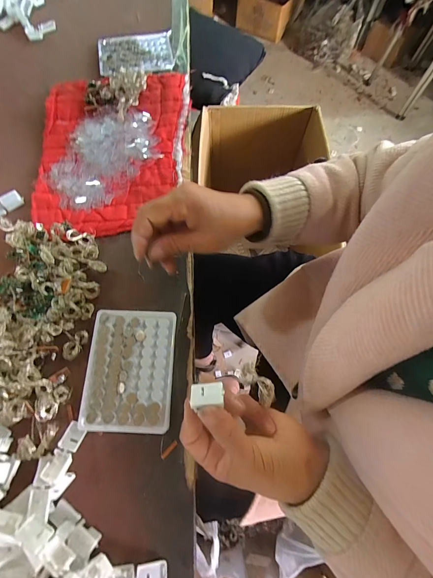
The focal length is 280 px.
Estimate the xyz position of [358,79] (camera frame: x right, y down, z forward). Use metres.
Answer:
(0.783, -1.157, 1.544)

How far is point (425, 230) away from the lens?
20.2cm

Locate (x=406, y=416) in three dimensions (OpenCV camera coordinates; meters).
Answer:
(0.131, 0.088, 0.193)

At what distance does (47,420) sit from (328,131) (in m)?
1.631

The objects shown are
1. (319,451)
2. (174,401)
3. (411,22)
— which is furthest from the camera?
(411,22)

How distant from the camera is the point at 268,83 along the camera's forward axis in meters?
1.545

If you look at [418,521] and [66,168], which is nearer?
[418,521]

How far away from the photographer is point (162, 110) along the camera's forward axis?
0.461m

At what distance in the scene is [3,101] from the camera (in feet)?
1.561

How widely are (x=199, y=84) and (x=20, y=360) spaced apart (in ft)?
2.773

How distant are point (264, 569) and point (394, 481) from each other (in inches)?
27.57

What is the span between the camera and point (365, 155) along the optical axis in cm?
34.6

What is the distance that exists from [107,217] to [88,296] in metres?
0.117

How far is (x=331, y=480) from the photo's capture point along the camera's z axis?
23.3cm

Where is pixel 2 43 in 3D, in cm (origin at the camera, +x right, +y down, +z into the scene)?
(-41.0, -47.1, 53.7)

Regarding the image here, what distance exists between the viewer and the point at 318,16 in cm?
155.9

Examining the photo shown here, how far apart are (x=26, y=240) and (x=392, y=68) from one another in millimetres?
2102

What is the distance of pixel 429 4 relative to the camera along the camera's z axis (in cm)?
112.7

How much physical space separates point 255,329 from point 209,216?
0.205 meters

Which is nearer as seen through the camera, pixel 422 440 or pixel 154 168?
pixel 422 440

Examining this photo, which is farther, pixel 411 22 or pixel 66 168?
pixel 411 22

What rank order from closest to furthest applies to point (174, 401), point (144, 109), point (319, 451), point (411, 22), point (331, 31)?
point (319, 451) → point (174, 401) → point (144, 109) → point (411, 22) → point (331, 31)

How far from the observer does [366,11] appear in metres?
1.475
